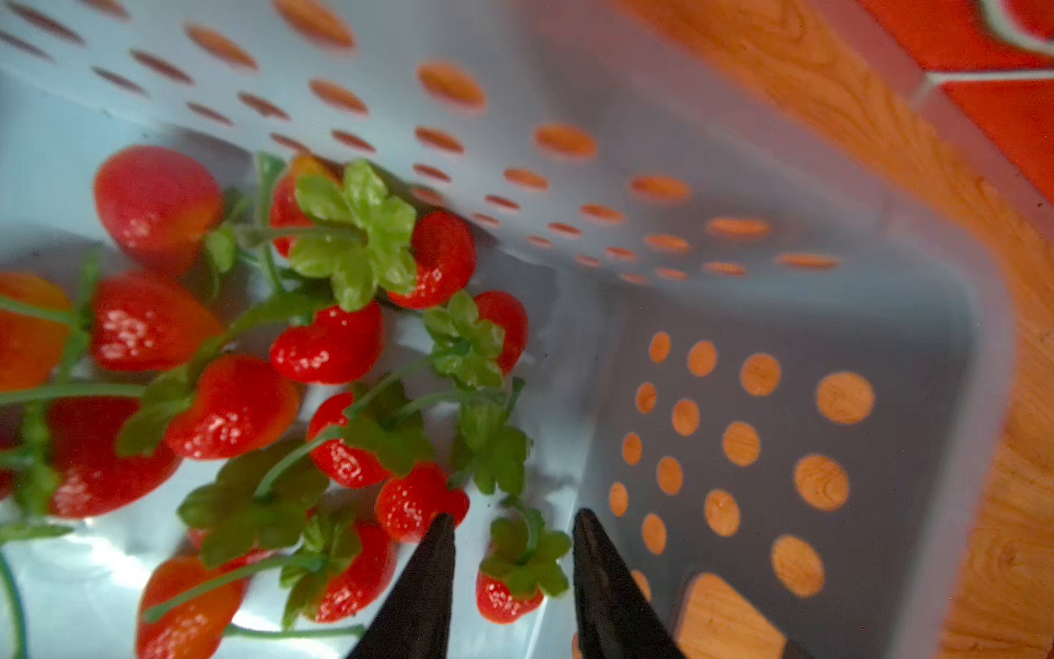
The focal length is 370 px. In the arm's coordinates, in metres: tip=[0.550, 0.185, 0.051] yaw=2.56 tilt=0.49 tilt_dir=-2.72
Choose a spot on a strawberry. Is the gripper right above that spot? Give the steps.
Strawberry: at (504, 602)
Spot straight below the gripper: (504, 500)
Gap right in the image: about 0.000 m
Gap up in the image: about -0.027 m
Image right, in the arm's axes = (cos(yaw), sin(yaw)) = (cos(2.56), sin(2.56)) = (-0.836, 0.549)
Image up, in the arm's axes = (-sin(yaw), cos(yaw)) = (-0.549, -0.836)
Move = gap right * image right + gap up * image up = 0.000 * (-0.836, 0.549) + (-0.027) * (-0.549, -0.836) = (0.015, 0.023) m
Target = tip + move = (0.550, 0.185) + (0.015, 0.023) = (0.565, 0.208) m
Length of the move = sqrt(0.015^2 + 0.023^2) = 0.027 m
Lined up (within 0.02 m)? 0.027 >= 0.02, so no
